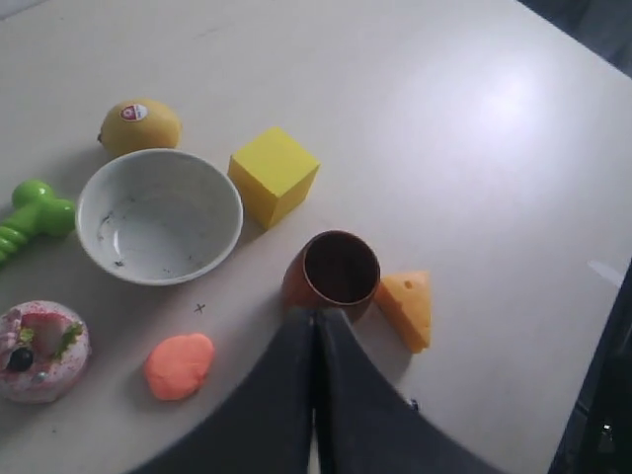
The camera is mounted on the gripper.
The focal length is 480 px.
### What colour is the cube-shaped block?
The cube-shaped block is yellow.

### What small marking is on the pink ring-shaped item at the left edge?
Dark and green spots

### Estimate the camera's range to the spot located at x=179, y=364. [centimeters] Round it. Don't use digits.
thirty-eight centimetres

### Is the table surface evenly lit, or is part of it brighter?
It is unevenly lit, with a bright glare towards the upper right.

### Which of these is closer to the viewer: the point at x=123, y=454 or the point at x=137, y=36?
the point at x=123, y=454

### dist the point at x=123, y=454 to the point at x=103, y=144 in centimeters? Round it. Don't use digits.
twenty-six centimetres

